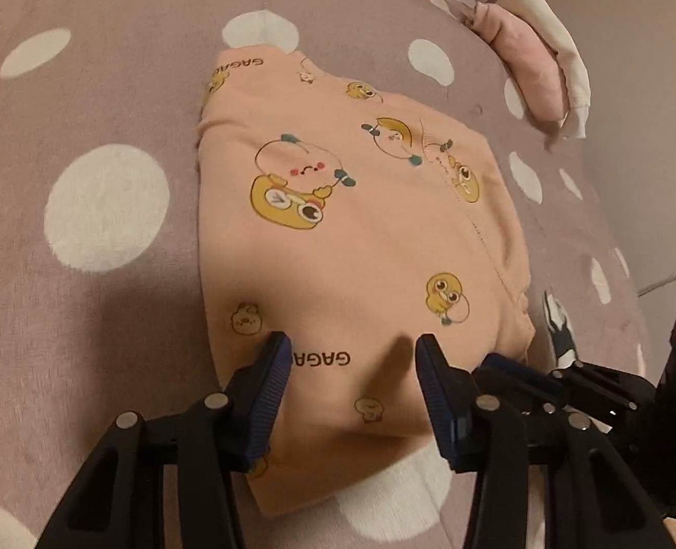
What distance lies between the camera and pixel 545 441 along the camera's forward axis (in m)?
0.061

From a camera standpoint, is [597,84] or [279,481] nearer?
[279,481]

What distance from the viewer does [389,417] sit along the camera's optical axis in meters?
0.122

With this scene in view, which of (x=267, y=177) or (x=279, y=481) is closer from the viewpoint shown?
(x=279, y=481)

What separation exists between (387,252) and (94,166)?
0.149m

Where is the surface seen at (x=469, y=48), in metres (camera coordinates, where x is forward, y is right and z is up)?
(0.320, 0.174, 0.306)

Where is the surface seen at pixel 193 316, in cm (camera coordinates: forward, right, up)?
(11.5, -5.7, -1.7)

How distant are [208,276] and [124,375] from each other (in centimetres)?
5.3

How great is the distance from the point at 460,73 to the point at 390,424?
382 mm

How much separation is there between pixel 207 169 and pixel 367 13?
266mm

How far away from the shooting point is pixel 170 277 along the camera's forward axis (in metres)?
0.116

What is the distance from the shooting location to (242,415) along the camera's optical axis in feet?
0.244

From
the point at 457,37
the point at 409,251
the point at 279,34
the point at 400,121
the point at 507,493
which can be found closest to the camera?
the point at 507,493

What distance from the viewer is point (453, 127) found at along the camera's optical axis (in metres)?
0.199

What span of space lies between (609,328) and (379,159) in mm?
372

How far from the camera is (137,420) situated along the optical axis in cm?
6.9

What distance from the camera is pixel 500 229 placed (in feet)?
0.608

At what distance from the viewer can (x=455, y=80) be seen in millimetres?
302

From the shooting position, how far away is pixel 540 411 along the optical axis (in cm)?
12.6

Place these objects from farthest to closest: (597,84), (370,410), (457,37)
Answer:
(597,84), (457,37), (370,410)

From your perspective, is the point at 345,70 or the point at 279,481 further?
the point at 345,70

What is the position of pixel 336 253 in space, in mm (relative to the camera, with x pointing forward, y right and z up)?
(131, -1, 9)

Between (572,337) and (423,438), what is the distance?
0.684 ft
